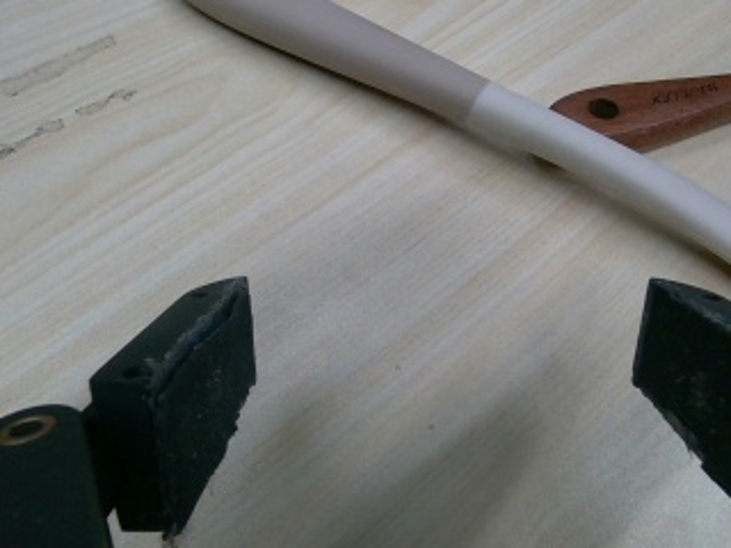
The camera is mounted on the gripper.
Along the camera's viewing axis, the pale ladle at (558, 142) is 13.6 cm out.
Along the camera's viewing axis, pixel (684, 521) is 10.9 cm out.
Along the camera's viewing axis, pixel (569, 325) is 13.0 cm out.
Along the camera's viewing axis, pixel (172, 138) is 15.7 cm out.
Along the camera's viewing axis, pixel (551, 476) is 11.4 cm out.
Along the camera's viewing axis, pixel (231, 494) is 11.3 cm out.
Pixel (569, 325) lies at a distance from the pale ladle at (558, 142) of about 5.1 cm.
